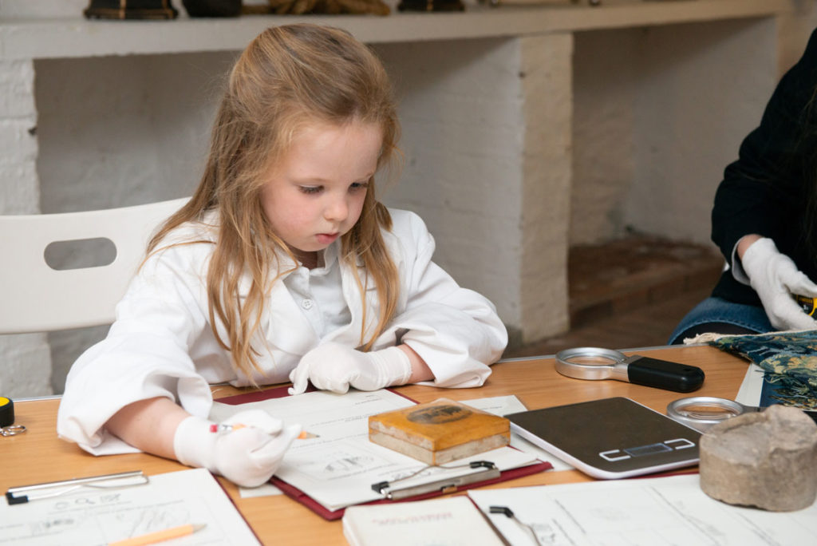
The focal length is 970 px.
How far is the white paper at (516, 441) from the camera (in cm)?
117.3
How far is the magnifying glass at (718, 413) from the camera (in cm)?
113.1
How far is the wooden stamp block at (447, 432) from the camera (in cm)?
101.2
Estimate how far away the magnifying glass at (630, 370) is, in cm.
127.1
